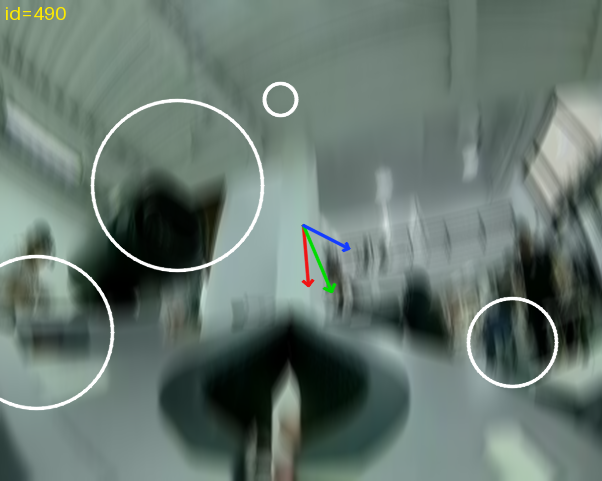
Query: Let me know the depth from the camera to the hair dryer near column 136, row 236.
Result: 0.11 m.
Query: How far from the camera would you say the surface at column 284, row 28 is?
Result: 1.05 m.
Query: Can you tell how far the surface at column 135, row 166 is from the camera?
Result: 2.23 m.
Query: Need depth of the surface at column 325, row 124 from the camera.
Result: 1.73 m.
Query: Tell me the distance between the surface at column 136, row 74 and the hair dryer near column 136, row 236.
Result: 2.29 m.
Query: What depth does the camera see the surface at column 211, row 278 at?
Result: 1.93 m.
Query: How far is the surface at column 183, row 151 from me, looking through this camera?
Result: 2.14 m.
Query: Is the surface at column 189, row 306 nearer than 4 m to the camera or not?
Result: Yes.
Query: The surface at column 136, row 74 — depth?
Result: 1.20 m.
